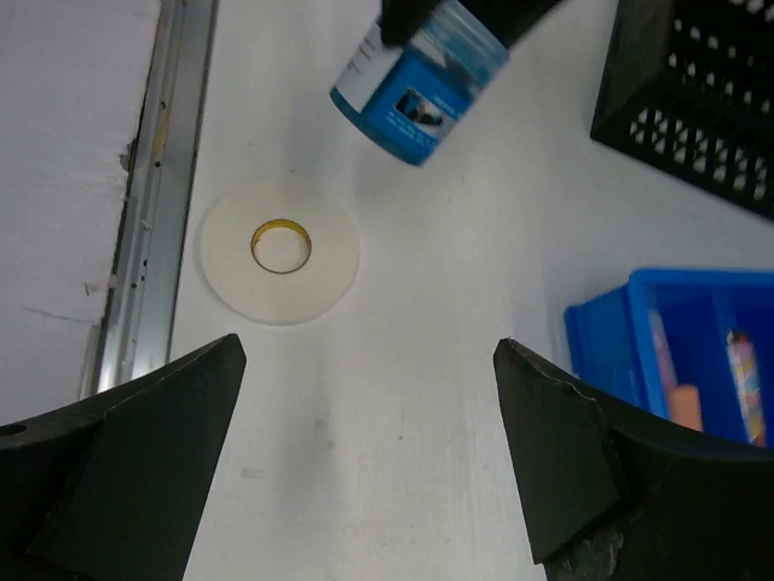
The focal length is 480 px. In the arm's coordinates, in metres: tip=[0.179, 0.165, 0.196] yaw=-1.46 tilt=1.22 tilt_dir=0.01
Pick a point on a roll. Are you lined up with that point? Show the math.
Roll: pixel (292, 293)
Going straight down, the gripper lands at: (306, 405)
Error right in the image ≈ -0.015 m
Error up in the image ≈ 0.075 m
Image right, in the arm's axes = (cos(yaw), sin(yaw)) = (cos(-1.46), sin(-1.46)) = (0.111, -0.994)
Image up, in the arm's axes = (-sin(yaw), cos(yaw)) = (0.994, 0.111)
Move = error right × image right + error up × image up = -0.015 × (0.111, -0.994) + 0.075 × (0.994, 0.111) = (0.073, 0.023) m
Goal = tip + move = (0.179, 0.165) + (0.073, 0.023) = (0.252, 0.188) m
Length of the move = √(0.073² + 0.023²) = 0.077 m
Lined up (within 0.02 m)? 0.077 ≥ 0.02, so no
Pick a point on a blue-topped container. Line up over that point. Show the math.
Blue-topped container: pixel (703, 305)
Going straight down, the gripper lands at: (306, 405)
Error right in the image ≈ 0.280 m
Error up in the image ≈ 0.074 m
Image right, in the arm's axes = (cos(yaw), sin(yaw)) = (cos(-1.46), sin(-1.46)) = (0.111, -0.994)
Image up, in the arm's axes = (-sin(yaw), cos(yaw)) = (0.994, 0.111)
Move = error right × image right + error up × image up = 0.280 × (0.111, -0.994) + 0.074 × (0.994, 0.111) = (0.105, -0.270) m
Goal = tip + move = (0.179, 0.165) + (0.105, -0.270) = (0.284, -0.105) m
Length of the move = √(0.105² + (-0.270)²) = 0.290 m
Lined up already (within 0.02 m)? 0.290 ≥ 0.02, so no
